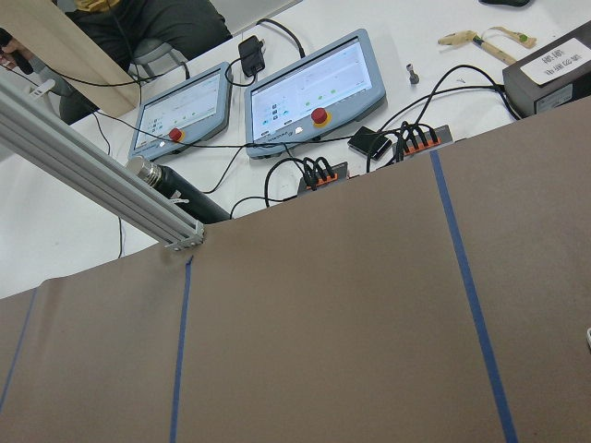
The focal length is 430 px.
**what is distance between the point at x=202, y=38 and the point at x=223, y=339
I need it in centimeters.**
98.4

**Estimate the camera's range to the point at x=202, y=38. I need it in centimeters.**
125.3

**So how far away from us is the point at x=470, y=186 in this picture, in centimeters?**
51.5

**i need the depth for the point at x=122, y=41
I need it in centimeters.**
146.6

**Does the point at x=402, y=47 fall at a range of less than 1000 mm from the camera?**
Yes.

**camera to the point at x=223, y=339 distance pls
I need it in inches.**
22.9

